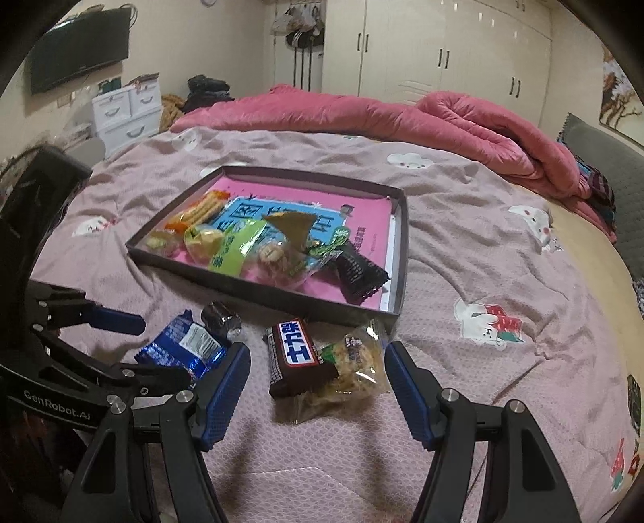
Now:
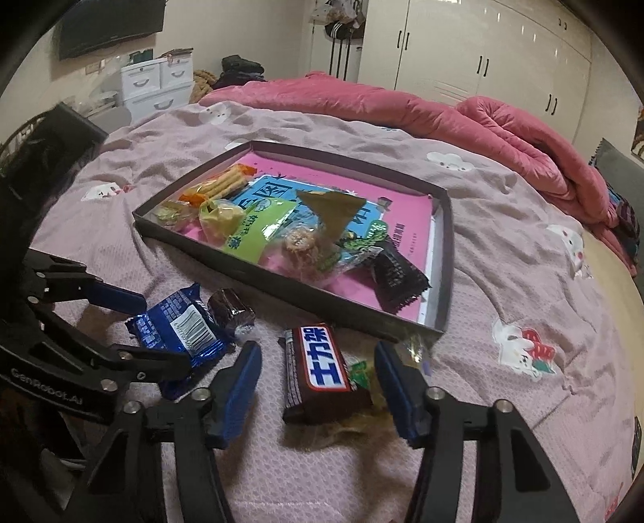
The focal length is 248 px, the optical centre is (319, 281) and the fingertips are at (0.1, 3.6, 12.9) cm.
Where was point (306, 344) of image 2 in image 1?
[283, 335]
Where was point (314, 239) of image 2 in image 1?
[283, 251]
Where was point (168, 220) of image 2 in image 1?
[158, 248]
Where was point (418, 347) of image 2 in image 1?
[376, 328]
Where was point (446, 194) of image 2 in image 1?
[403, 194]
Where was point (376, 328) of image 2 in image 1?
[342, 318]
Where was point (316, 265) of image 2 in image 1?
[286, 272]
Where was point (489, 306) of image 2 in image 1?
[449, 289]
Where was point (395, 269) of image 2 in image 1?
[354, 267]
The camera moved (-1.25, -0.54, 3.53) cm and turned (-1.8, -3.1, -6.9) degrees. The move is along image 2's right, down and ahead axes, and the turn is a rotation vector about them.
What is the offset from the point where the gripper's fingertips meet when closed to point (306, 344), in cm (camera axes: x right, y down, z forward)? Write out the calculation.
Same point in image 1: (283, 335)
Lens distortion: small
With the camera's turn undone = (283, 335) rotated by (1.8, 3.1, 6.9) degrees = (291, 323)
Parallax in y = 323 - 344 = -21 px
Pixels from centre = 323 - 281 = 42 px
Depth = (focal length * move down - pixels from centre * move ahead) / parallax = (248 * (-0.54) - 42 * 3.53) / (-21) = (-133.92 - 148.26) / (-21) = -282.18 / (-21) = 13.4 cm
Right of the camera = (x - centre x) * depth / focal length = (306 - 319) * 13.4 / 248 = -0.7 cm
Down from the camera = (y - centre y) * depth / focal length = (344 - 281) * 13.4 / 248 = 3.4 cm
Offset = (right, down, depth) - fingertips = (-0.7, 3.4, 13.4) - (0.1, 3.6, 12.9) = (-0.8, -0.2, 0.5) cm
Between the fingers? maybe
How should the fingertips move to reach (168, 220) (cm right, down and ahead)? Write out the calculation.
Same point in image 1: (158, 248)
Lens distortion: too large to triangulate
Depth by eye ≈ 20.2 cm
Right of the camera ≈ -14.6 cm
Down from the camera ≈ -5.9 cm
Offset = (right, down, depth) - fingertips = (-14.6, -5.9, 20.2) - (0.1, 3.6, 12.9) = (-14.7, -9.5, 7.3) cm
Between the fingers? no
